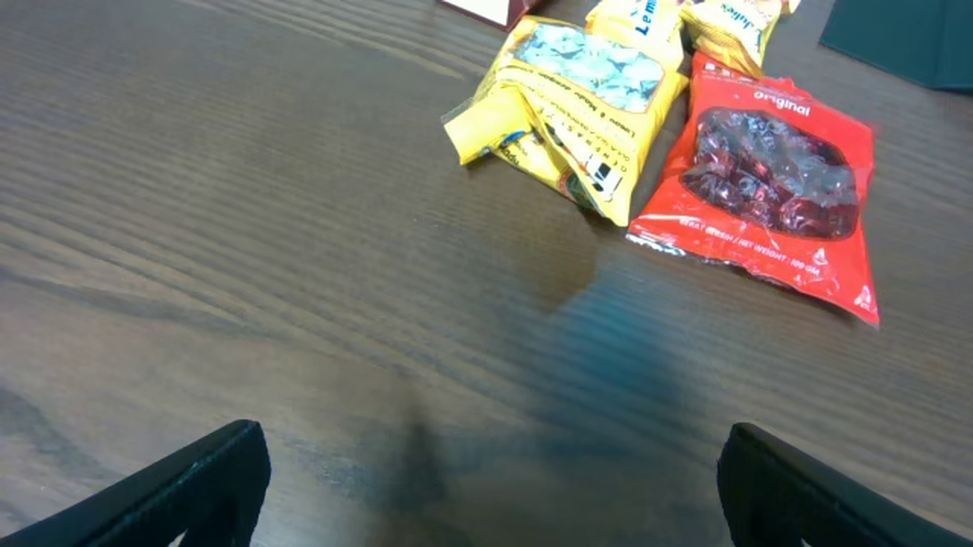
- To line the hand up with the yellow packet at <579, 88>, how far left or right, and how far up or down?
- You'd go 1.7 inches right and 1.9 inches up.
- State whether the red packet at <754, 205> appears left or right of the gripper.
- My answer: right.
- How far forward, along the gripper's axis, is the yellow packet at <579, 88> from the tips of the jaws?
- Around 7.0 inches forward.
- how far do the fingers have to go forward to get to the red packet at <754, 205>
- Roughly 5.8 inches.
